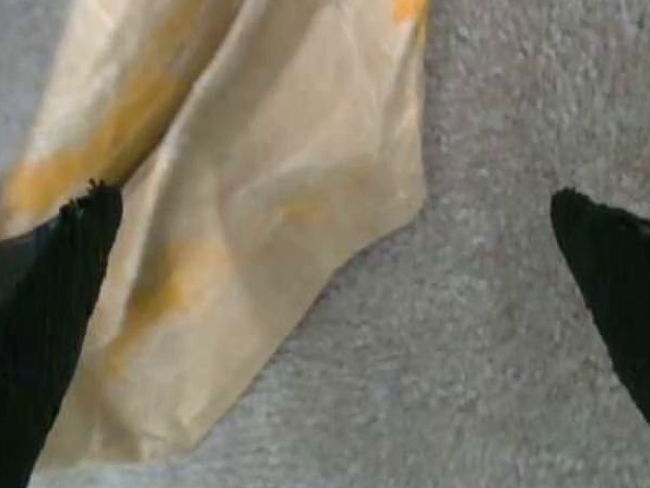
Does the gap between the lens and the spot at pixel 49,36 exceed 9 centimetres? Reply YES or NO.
YES.
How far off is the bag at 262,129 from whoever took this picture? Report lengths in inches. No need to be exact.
About 5 inches from the camera.
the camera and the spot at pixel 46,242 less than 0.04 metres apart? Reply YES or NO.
NO.
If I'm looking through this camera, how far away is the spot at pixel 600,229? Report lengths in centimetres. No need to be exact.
Close to 11 centimetres.
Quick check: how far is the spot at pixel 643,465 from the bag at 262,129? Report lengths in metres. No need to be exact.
Just about 0.12 metres.
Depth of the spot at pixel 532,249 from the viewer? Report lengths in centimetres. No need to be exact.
That's 15 centimetres.
